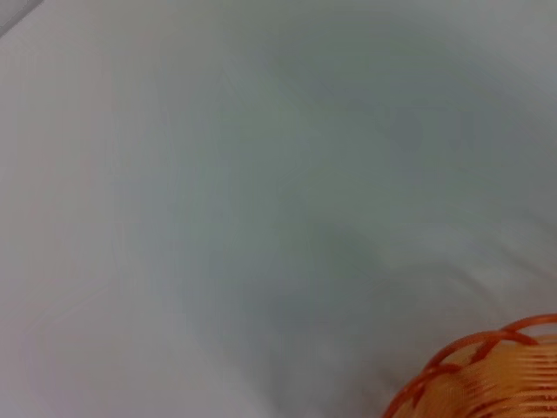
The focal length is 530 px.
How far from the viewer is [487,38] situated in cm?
26.0

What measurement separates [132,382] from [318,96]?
152 millimetres

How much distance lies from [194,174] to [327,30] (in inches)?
3.90

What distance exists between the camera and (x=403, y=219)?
232 mm

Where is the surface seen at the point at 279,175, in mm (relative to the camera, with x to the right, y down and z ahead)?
(3, -16, 242)

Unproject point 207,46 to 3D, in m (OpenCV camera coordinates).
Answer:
(-0.032, -0.082, 0.266)

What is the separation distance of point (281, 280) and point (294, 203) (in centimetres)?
3.6

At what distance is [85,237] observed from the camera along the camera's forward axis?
0.777 ft

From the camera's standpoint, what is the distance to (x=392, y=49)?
0.26 m

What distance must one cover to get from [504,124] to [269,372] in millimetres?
153

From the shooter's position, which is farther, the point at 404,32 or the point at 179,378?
the point at 404,32

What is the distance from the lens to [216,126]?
0.825 feet

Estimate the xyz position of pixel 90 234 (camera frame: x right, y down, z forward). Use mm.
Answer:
(-81, 10, 237)

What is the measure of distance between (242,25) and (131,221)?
114mm

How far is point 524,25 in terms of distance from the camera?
0.26m

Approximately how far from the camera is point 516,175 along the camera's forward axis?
23.6 cm

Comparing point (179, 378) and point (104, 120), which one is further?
point (104, 120)

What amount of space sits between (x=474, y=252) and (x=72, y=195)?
179 millimetres

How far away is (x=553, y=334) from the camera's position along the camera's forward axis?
8.34 inches

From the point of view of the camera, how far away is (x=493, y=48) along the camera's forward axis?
0.26 m
